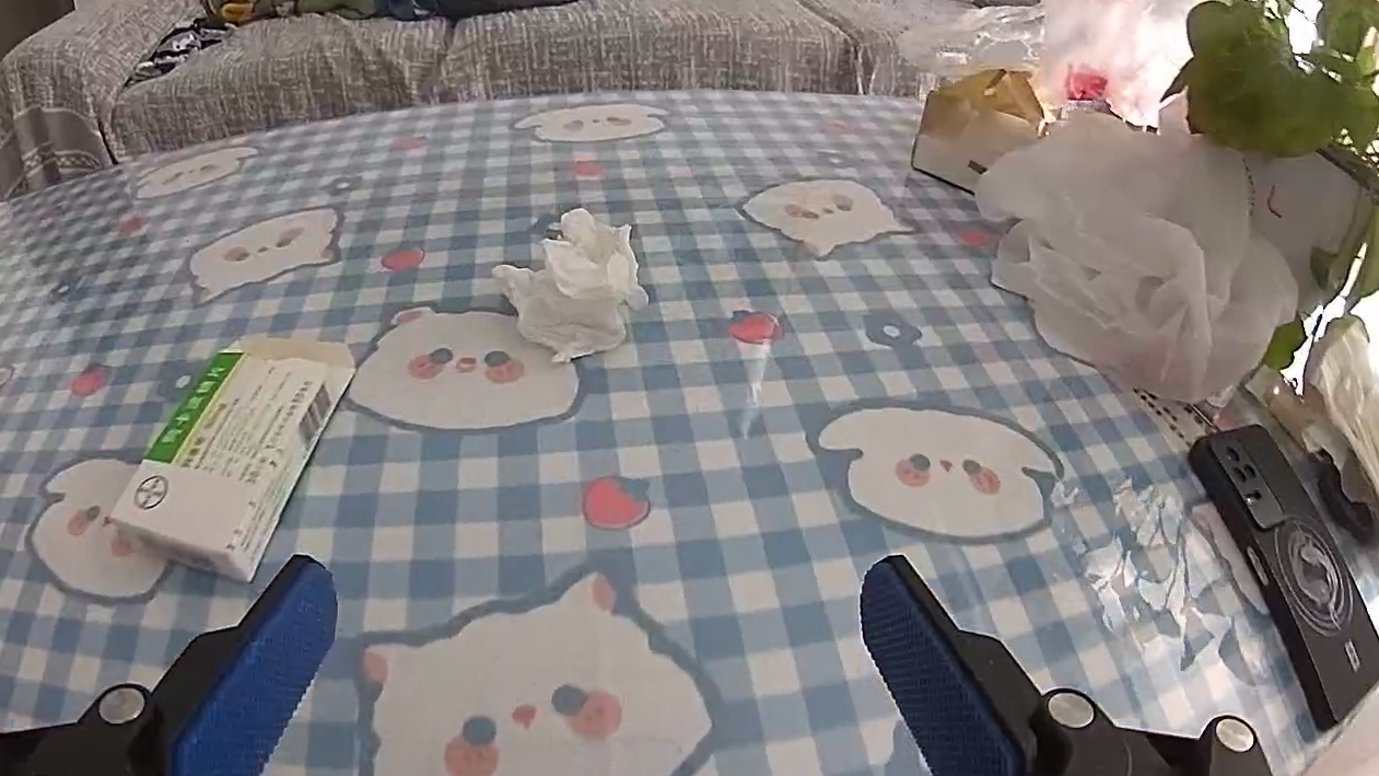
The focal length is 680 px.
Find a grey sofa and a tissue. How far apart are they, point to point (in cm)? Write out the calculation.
Grey sofa: at (544, 31), depth ≈ 92.9 cm
Tissue: at (576, 298), depth ≈ 27.7 cm
Gap across the image ≈ 50.6 cm
Depth gap = 92.9 − 27.7 = 65.2 cm
Total distance = √(gap across the image² + depth gap²) = √(50.6² + 65.2²) = 82.5 cm
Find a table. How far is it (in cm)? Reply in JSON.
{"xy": [677, 348], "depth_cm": 29.7}
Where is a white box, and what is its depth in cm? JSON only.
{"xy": [233, 461], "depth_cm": 21.8}
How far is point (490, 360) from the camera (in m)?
0.292
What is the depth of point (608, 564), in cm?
21.8
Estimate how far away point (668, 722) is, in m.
0.178
